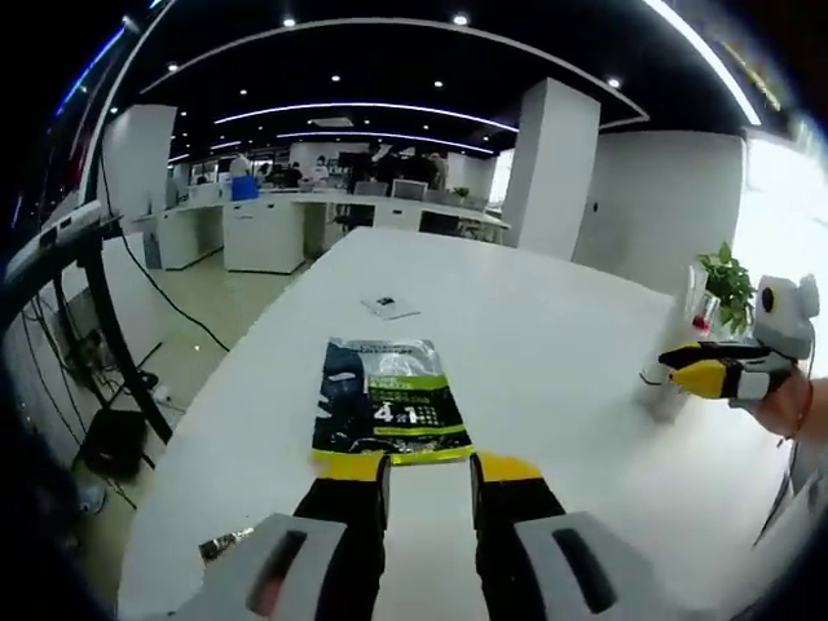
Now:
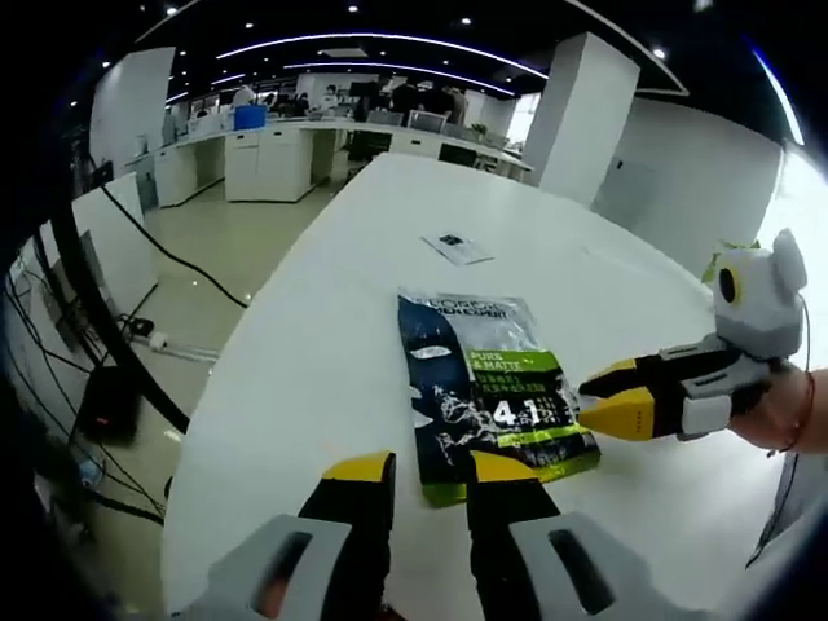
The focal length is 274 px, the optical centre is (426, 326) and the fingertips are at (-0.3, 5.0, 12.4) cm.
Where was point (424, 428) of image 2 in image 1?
[323, 421]
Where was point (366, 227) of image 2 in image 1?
[321, 293]
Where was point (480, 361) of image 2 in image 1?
[377, 382]
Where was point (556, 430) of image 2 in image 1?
[431, 429]
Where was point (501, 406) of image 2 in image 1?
[382, 409]
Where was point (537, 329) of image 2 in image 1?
[437, 361]
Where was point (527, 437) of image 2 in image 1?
[401, 431]
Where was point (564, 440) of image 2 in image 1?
[437, 436]
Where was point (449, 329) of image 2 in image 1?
[359, 362]
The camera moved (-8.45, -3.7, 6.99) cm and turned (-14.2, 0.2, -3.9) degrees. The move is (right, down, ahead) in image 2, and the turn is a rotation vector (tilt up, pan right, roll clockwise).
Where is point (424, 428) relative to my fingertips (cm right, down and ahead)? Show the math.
In image 1: (323, 421)
Lens distortion: too large to triangulate
Estimated depth ≈ 13.7 cm
Right of the camera ≈ -0.1 cm
Down from the camera ≈ 5.4 cm
From the fingertips = (right, down, depth) - fingertips = (-0.1, 5.4, 13.7) - (-0.3, 5.0, 12.4) = (0.2, 0.4, 1.3) cm
Between the fingers? maybe
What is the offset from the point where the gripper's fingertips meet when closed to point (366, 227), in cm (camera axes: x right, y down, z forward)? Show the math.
In image 1: (321, 293)
Lens distortion: too large to triangulate
Estimated depth ≈ 30.0 cm
Right of the camera ≈ -7.0 cm
Down from the camera ≈ -11.6 cm
From the fingertips = (right, down, depth) - fingertips = (-7.0, -11.6, 30.0) - (-0.3, 5.0, 12.4) = (-6.7, -16.6, 17.6) cm
Between the fingers? no
